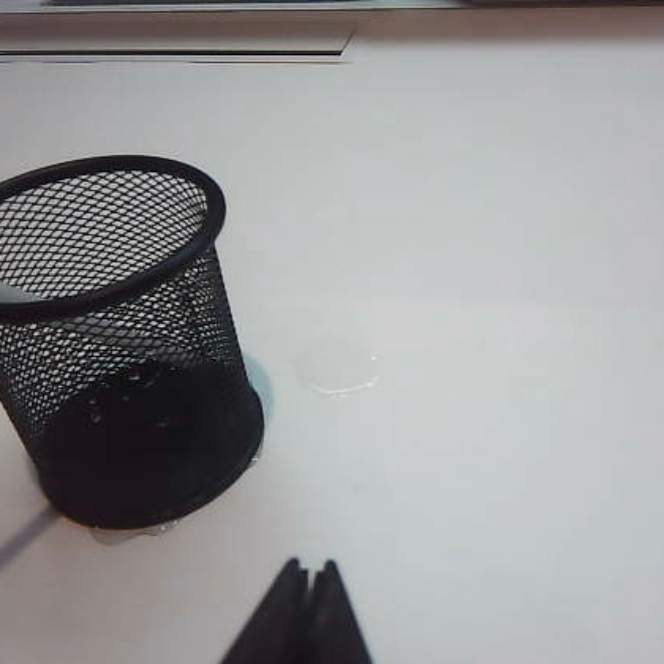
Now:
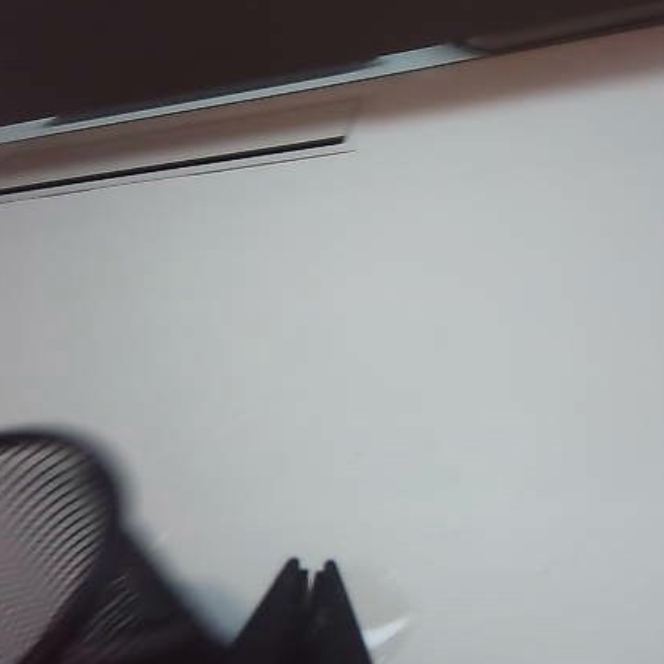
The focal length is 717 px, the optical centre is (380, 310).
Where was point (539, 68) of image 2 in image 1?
[518, 23]
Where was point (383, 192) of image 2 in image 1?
[376, 97]
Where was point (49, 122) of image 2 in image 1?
[48, 1]
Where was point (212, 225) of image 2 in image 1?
[218, 103]
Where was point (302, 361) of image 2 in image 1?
[305, 207]
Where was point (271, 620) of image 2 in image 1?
on the gripper
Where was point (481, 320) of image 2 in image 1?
[458, 194]
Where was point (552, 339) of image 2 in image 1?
[514, 211]
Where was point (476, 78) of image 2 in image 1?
[462, 23]
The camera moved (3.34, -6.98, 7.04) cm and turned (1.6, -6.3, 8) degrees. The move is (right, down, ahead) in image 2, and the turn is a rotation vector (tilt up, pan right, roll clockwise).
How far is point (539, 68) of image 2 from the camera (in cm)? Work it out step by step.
Same point in image 1: (518, 23)
Lens distortion: small
Corrected for the turn = (518, 23) rotated by (-1.6, 6.3, -8) degrees = (559, 17)
Shift in y = 17 - 68 = -51 px
Pixels from centre = 17 - 310 = -293 px
Depth = (focal length · move down - pixels from centre · move ahead) / shift = (717 · (-6.98) - (-293) · 7.04) / (-51) = (-5004.66 - (-2062.72)) / (-51) = -2941.94 / (-51) = 57.7 cm
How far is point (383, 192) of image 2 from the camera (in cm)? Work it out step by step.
Same point in image 1: (376, 97)
Lens distortion: small
Corrected for the turn = (376, 97) rotated by (-1.6, 6.3, -8) degrees = (426, 115)
Shift in y = 115 - 192 = -77 px
Pixels from centre = 115 - 310 = -195 px
Depth = (focal length · move down - pixels from centre · move ahead) / shift = (717 · (-6.98) - (-195) · 7.04) / (-77) = (-5004.66 - (-1372.8)) / (-77) = -3631.86 / (-77) = 47.2 cm
